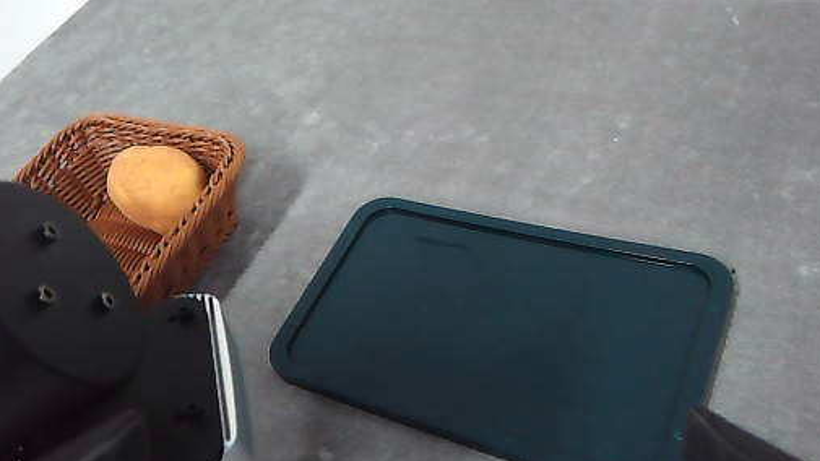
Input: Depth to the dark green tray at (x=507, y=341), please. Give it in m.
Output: 0.457
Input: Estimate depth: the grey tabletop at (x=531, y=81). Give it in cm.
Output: 61.7
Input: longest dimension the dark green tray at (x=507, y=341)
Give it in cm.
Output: 26.9
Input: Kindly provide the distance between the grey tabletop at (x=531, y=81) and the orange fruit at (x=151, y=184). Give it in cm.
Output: 31.6
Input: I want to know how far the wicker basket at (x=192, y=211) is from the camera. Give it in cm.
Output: 51.9
